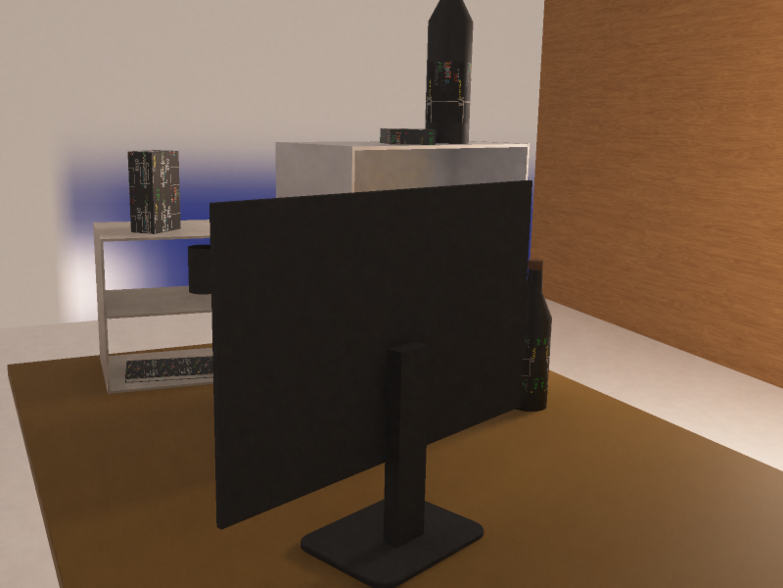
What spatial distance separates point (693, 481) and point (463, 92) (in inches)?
32.43

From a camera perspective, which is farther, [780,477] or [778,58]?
[778,58]

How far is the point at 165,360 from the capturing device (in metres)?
1.942

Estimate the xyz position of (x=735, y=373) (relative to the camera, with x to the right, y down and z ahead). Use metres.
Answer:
(2.017, 0.468, 4.964)

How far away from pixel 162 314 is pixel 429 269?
0.821 m

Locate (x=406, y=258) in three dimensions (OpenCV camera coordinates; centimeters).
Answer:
(2.0, -4.6, 109.2)

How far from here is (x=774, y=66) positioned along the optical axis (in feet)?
15.194

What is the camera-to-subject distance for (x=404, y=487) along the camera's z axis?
1.120 m

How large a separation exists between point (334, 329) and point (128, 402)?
843mm

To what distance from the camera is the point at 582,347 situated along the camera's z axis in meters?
5.470

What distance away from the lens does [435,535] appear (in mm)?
1164

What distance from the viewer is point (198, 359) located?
6.415ft

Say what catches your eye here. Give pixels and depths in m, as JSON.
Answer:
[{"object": "box", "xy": [407, 136], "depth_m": 1.550}, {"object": "mug", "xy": [199, 269], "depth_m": 1.931}]

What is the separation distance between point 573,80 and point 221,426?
19.594 ft

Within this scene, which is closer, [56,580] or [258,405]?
[258,405]

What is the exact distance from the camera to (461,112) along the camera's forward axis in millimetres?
1650

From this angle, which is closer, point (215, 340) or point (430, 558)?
point (215, 340)

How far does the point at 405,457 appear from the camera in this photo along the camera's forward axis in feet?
3.646
